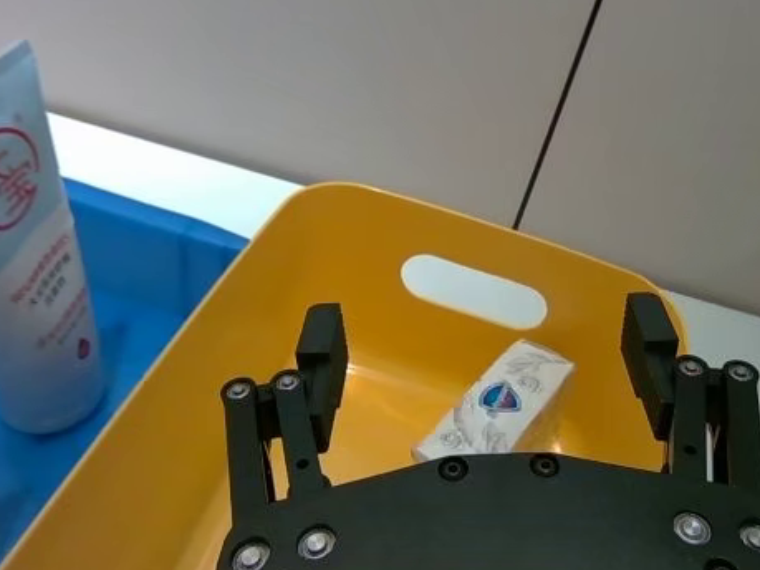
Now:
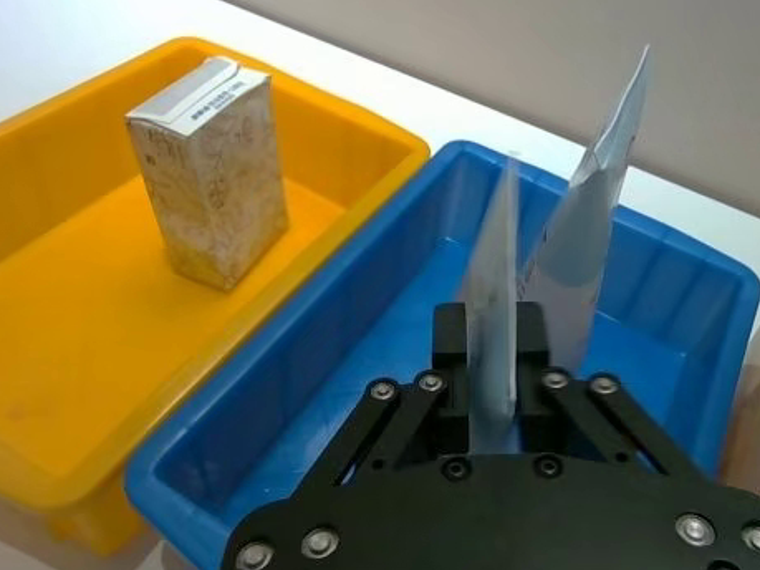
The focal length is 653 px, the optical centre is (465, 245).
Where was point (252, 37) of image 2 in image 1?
out of view
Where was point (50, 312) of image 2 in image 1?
out of view
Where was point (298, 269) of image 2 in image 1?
out of view
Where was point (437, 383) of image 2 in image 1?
on the gripper
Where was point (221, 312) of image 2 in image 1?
out of view
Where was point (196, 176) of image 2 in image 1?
out of view
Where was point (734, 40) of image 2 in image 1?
[301, 37]
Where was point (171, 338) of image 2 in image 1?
out of view
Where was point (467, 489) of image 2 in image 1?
on the gripper
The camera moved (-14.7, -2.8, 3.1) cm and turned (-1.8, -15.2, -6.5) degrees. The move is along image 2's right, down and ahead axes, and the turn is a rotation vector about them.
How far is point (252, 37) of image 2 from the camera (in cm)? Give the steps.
Match in image 1: out of view, so can't triangulate
Depth ≈ 52.1 cm
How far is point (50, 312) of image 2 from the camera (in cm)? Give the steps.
Match in image 1: out of view, so can't triangulate
Depth ≈ 31.4 cm
